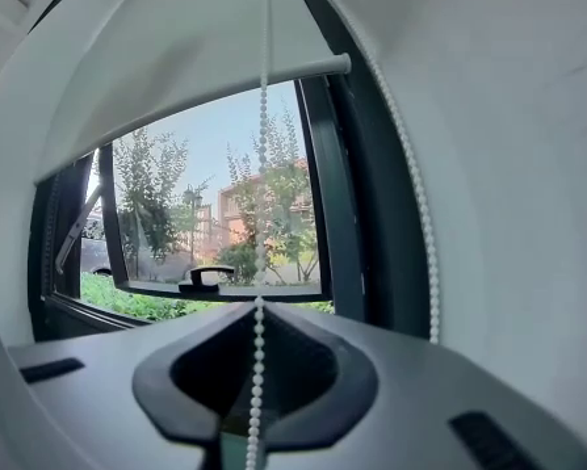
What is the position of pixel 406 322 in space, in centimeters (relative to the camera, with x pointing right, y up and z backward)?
(9.8, -7.6, -16.1)

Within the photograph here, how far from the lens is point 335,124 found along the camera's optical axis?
219 millimetres

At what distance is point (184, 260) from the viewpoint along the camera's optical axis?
48.2 cm

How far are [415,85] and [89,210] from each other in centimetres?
77.8

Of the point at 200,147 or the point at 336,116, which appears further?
the point at 200,147

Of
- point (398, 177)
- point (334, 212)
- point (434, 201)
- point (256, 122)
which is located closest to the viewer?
point (434, 201)

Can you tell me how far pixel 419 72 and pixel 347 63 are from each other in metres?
0.108

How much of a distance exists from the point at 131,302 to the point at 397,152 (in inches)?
37.70

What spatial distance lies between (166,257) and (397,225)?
1.811 feet

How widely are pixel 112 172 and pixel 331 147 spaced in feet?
2.235

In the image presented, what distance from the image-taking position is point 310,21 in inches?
7.75

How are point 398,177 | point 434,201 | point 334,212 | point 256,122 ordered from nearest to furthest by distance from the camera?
1. point 434,201
2. point 398,177
3. point 334,212
4. point 256,122

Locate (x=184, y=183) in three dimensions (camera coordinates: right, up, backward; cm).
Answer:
(-28.3, 13.1, -45.5)

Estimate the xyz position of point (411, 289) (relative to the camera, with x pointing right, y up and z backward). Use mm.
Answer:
(102, -48, -163)

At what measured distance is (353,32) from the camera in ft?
0.582

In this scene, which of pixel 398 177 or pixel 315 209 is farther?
pixel 315 209

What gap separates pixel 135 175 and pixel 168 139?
163 mm

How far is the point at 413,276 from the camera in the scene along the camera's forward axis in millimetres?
164

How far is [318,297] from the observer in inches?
17.32

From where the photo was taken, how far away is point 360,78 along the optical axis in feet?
0.595

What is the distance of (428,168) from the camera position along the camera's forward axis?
0.465 ft

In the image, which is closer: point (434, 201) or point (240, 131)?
point (434, 201)

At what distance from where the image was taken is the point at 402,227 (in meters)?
0.168
